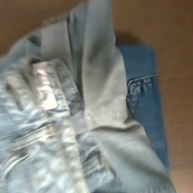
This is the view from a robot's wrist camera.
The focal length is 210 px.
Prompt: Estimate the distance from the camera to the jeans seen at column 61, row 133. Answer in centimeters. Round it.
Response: Around 22 cm

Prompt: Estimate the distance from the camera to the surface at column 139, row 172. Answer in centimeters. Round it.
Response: Around 20 cm

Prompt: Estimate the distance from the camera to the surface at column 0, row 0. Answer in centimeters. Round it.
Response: Around 35 cm

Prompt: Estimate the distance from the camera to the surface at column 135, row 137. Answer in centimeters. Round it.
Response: Around 21 cm

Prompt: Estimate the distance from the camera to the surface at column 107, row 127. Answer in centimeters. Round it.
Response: Around 21 cm

